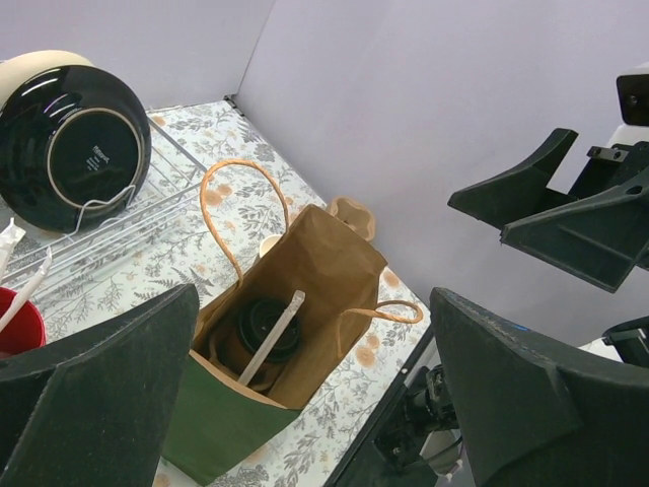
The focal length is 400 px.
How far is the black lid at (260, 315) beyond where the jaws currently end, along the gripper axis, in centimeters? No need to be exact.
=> 17cm.
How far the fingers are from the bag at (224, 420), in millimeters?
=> 232mm.
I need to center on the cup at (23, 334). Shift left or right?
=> Left.
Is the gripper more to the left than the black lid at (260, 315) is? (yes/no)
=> No.
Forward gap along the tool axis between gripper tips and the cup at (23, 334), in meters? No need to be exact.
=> 0.09m.
